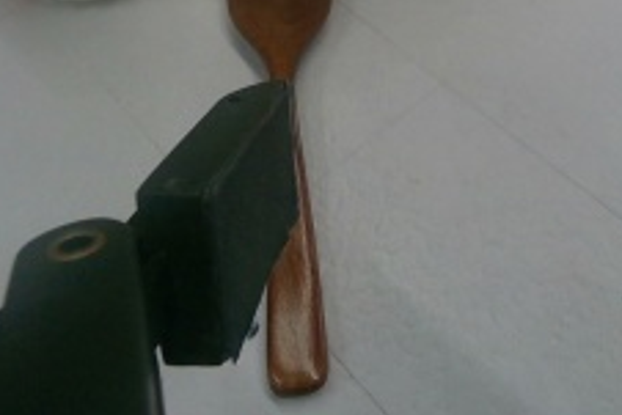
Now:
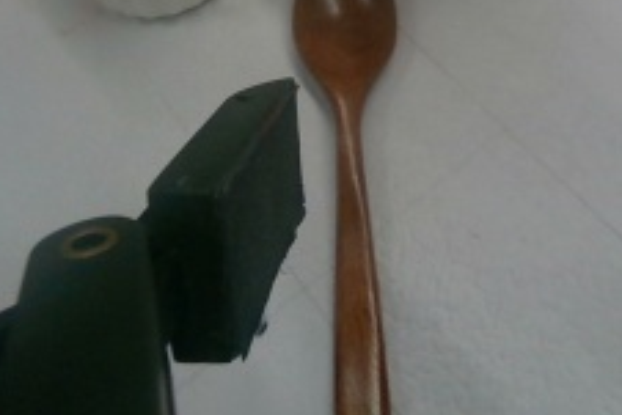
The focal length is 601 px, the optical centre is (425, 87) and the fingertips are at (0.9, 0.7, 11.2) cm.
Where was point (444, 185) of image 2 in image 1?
[382, 137]
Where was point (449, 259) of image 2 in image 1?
[389, 204]
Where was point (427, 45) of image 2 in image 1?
[365, 13]
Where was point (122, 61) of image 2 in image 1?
[56, 46]
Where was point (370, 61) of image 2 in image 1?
[305, 27]
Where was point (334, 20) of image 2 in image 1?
out of view
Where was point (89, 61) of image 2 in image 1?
[21, 46]
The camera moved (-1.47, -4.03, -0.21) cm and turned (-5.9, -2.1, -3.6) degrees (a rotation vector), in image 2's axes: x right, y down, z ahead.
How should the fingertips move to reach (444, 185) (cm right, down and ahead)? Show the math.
Match in image 1: (382, 137)
Lens distortion: small
Corrected for the turn = (382, 137) rotated by (5.9, 2.1, 3.6) degrees = (403, 73)
Disparity in y = 73 - 185 = -112 px
Pixels from centre = 73 - 87 = -14 px
Depth = (focal length · move down - pixels from centre · move ahead) / disparity = (601 · (-4.03) - (-14) · (-0.21)) / (-112) = (-2422.03 - 2.94) / (-112) = -2424.97 / (-112) = 21.7 cm
Right of the camera = (x - centre x) · depth / focal length = (444 - 425) · 21.7 / 601 = 0.7 cm
Down from the camera = (y - centre y) · depth / focal length = (185 - 87) · 21.7 / 601 = 3.5 cm
Offset = (right, down, depth) - fingertips = (0.7, 3.5, 21.7) - (0.9, 0.7, 11.2) = (-0.2, 2.8, 10.5) cm
Is that point where the fingertips would close? no
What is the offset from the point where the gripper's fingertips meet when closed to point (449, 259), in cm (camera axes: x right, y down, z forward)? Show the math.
Match in image 1: (389, 204)
Lens distortion: small
Corrected for the turn = (389, 204) rotated by (5.9, 2.1, 3.6) degrees = (406, 139)
Disparity in y = 139 - 259 = -120 px
Pixels from centre = 139 - 87 = 52 px
Depth = (focal length · move down - pixels from centre · move ahead) / disparity = (601 · (-4.03) - 52 · (-0.21)) / (-120) = (-2422.03 - (-10.92)) / (-120) = -2411.11 / (-120) = 20.1 cm
Right of the camera = (x - centre x) · depth / focal length = (449 - 425) · 20.1 / 601 = 0.8 cm
Down from the camera = (y - centre y) · depth / focal length = (259 - 87) · 20.1 / 601 = 5.8 cm
Offset = (right, down, depth) - fingertips = (0.8, 5.8, 20.1) - (0.9, 0.7, 11.2) = (-0.1, 5.1, 8.9) cm
Is that point where the fingertips would close? no
